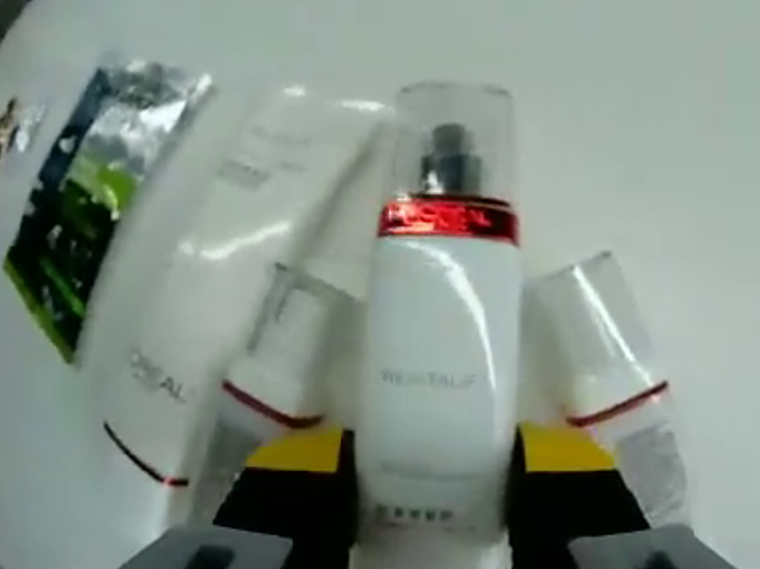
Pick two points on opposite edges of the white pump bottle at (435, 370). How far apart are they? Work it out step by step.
True span ≈ 3.6 cm
Edges: (362, 366), (518, 376)
Span in the image = √((518 − 362)² + (376 − 366)²) = 156 px
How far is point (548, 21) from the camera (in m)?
0.170
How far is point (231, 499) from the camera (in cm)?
6.6
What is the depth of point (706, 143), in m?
0.144
